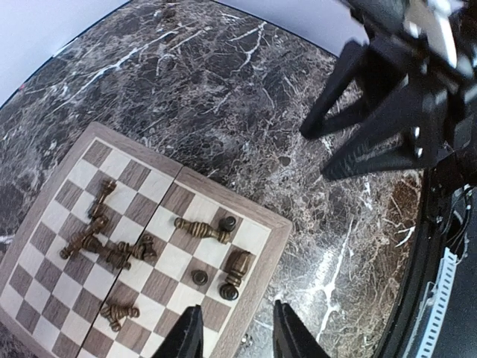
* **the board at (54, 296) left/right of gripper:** Left.
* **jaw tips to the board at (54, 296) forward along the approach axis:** 79 millimeters.
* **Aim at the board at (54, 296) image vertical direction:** Down.
